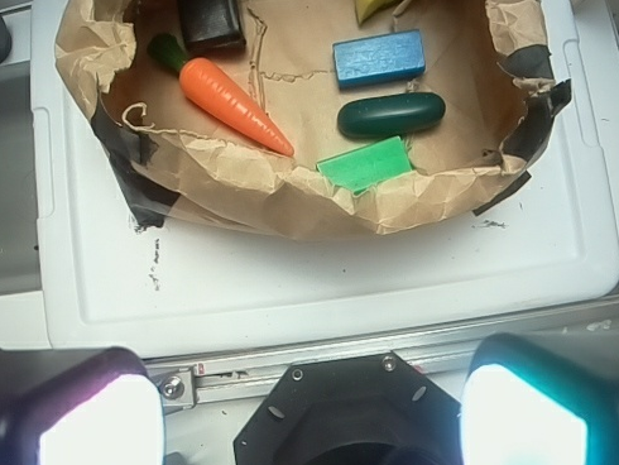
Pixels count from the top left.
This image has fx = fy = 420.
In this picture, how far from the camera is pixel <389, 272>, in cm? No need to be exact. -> Around 28 cm
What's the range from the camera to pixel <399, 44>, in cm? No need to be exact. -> Around 27 cm
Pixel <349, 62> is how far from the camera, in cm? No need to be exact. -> Around 27 cm
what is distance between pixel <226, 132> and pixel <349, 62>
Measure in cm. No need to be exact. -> Around 9 cm
